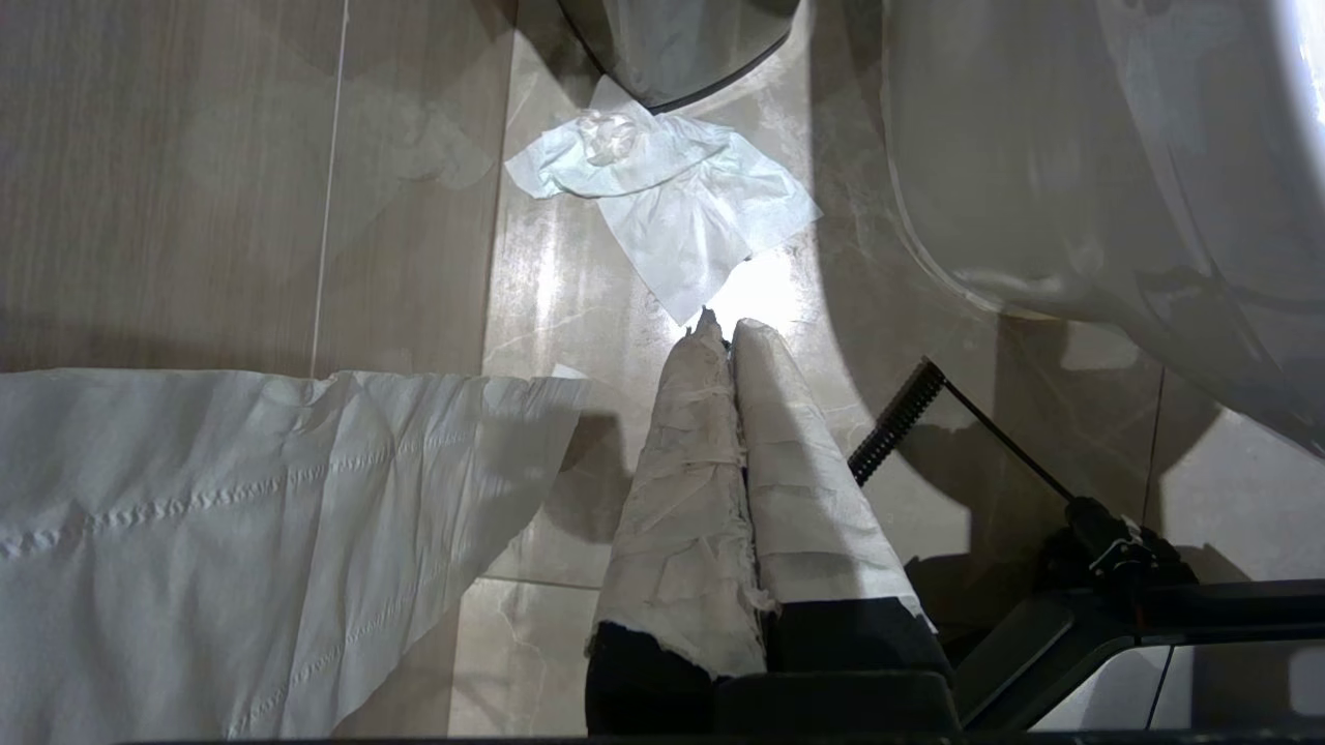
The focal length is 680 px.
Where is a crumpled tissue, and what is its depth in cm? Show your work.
Location: (663, 198)
Endpoints: (579, 117), (746, 258)
Apparent size = sqrt((746 - 579)^2 + (258 - 117)^2) = 219 px
Physical size ≈ 19.8 cm
Distance from the camera = focal length * physical size / apparent size = 680 * 19.8 / 219 = 61.5 cm
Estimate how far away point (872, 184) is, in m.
0.610
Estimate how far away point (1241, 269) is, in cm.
23.2
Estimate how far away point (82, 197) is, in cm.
19.6
